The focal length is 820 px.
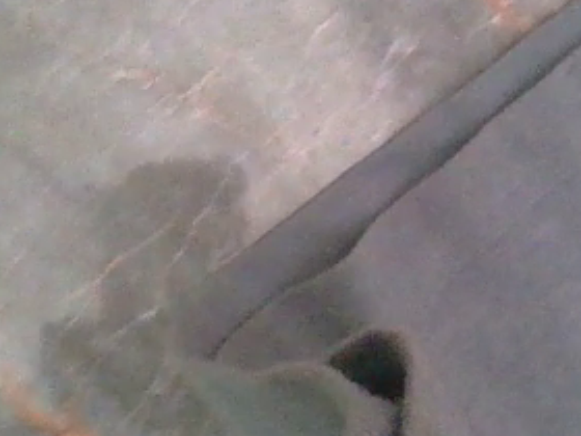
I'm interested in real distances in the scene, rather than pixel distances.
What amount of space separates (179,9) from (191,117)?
0.022 m

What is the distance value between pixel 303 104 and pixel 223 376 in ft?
0.193

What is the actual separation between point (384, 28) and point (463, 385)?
0.081m

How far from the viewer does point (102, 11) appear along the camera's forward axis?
0.554 ft

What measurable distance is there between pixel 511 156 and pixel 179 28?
0.077 metres

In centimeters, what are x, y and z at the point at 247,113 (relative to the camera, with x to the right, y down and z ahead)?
(-0.8, -2.2, 17.3)

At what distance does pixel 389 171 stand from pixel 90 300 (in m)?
0.068

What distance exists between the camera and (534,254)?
7.17 inches

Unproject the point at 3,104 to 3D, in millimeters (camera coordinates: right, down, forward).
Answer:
(-56, -22, 166)

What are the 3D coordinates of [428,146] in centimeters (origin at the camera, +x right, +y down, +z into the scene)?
(3.1, -1.6, 17.8)

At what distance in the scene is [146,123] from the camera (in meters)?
0.170

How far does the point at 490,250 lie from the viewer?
0.181 metres

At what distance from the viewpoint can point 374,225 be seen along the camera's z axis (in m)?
0.176

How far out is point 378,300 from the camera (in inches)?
6.84

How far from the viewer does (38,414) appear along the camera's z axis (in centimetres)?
16.8

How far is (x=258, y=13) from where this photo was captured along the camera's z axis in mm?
173

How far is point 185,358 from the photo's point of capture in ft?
0.562

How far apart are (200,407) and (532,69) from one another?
0.104 m
